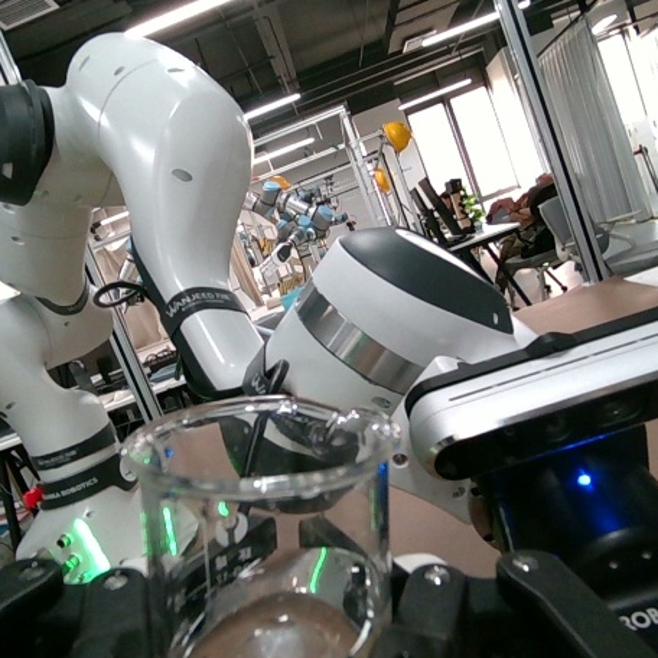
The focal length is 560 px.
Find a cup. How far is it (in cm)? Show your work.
Position in the image: (263, 487)
Edges: (145, 529), (387, 529)
Apparent size = 387 - 145 = 242 px
Actual size ≈ 4.4 cm
Distance = focal length × actual size / apparent size = 560 × 4.4 / 242 = 10.2 cm
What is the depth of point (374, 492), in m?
0.102
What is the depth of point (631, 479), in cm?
16.5
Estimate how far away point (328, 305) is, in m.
0.258
